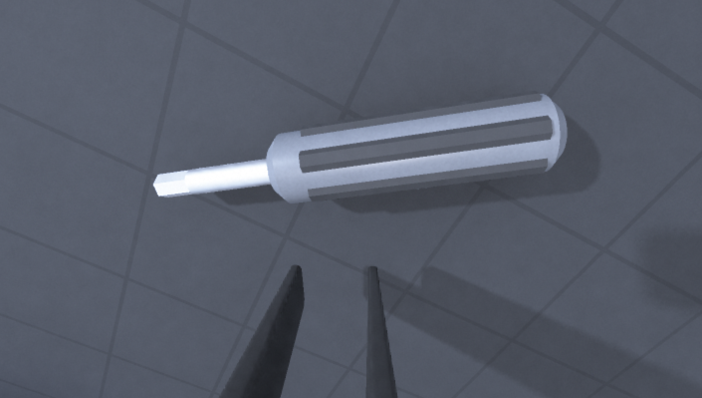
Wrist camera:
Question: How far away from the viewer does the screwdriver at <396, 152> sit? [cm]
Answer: About 7.2 centimeters from the camera.

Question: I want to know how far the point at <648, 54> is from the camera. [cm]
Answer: Around 7.5 centimeters.

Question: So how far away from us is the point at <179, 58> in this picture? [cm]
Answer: Close to 8.9 centimeters.

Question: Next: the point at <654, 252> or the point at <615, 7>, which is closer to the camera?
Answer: The point at <615, 7>, it seems.

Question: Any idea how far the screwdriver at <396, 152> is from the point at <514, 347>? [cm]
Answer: Looks like 9.9 centimeters.

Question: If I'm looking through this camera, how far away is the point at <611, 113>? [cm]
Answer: About 8.2 centimeters.

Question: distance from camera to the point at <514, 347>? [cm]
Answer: 11.8 centimeters, roughly.

